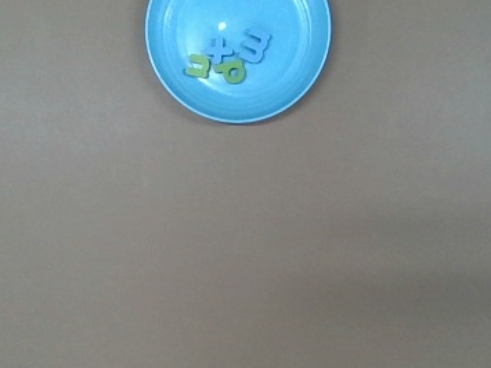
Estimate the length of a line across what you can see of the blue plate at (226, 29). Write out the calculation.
Actual size ≈ 20.2 cm
Edges: (144, 29), (331, 29)
Size in pixels = 331 − 144 = 187 px
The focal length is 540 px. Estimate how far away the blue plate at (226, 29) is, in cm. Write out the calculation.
Depth = focal length × actual size / size in pixels = 540 × 20.2 / 187 = 58.3 cm
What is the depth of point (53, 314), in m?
0.633
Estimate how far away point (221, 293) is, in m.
0.627
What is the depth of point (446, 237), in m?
0.617
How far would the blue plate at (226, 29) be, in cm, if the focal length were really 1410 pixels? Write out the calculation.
Depth = focal length × actual size / size in pixels = 1410 × 20.2 / 187 = 152.3 cm
